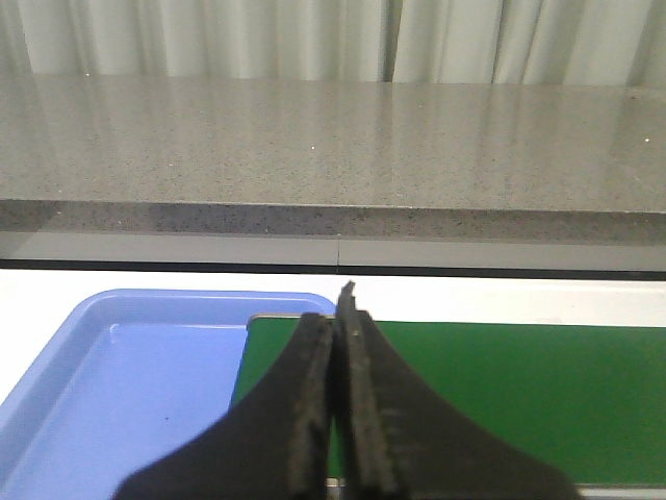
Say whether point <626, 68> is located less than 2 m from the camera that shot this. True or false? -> true
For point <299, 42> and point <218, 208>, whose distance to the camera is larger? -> That would be point <299, 42>.
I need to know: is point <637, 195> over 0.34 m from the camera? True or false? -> true
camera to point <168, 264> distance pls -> Approximately 0.624 m.
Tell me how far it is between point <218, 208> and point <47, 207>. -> Roughly 0.193 m.
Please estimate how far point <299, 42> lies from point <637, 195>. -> It comes to 0.765 m.
